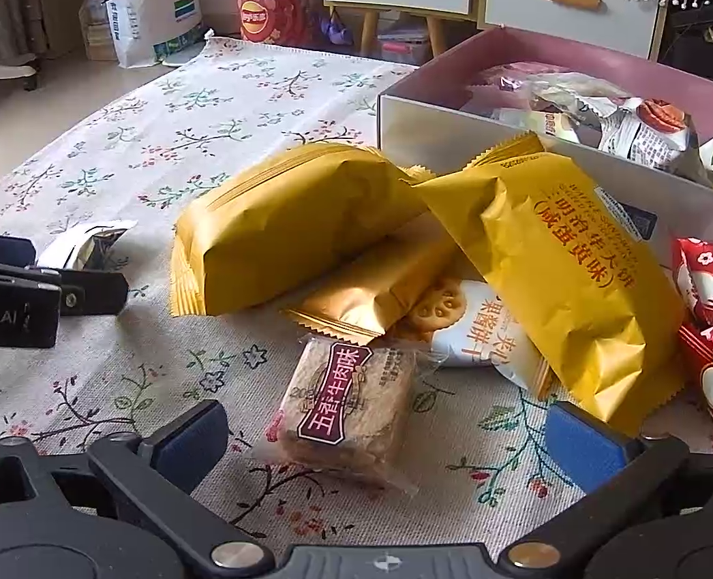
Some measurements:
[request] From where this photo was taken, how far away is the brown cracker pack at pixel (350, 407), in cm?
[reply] Looks like 14.1 centimetres.
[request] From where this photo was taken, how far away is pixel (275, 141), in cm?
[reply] Looks like 30.5 centimetres.
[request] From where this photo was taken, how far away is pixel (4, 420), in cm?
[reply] Looks like 16.0 centimetres.
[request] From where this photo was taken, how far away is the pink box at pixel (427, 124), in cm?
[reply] Looks like 22.5 centimetres.
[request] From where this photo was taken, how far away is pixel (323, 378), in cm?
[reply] Looks like 14.9 centimetres.
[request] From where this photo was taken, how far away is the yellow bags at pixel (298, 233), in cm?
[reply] Looks like 18.8 centimetres.
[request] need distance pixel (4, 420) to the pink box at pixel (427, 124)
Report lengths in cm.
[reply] The distance is about 22.4 centimetres.
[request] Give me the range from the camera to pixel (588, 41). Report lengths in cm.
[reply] Approximately 86.0 centimetres.
